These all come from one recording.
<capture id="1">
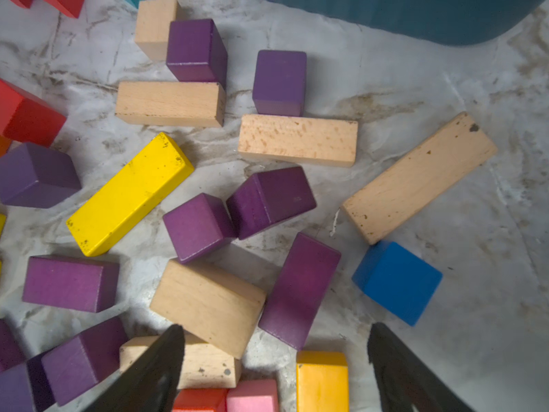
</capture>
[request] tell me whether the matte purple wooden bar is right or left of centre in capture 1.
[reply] Left
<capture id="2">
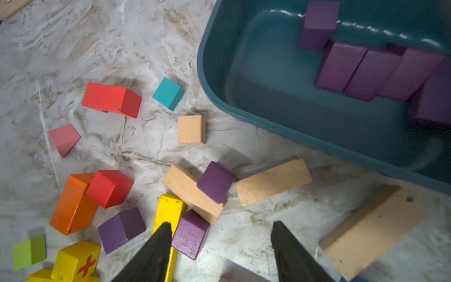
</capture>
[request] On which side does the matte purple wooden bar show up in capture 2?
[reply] Right
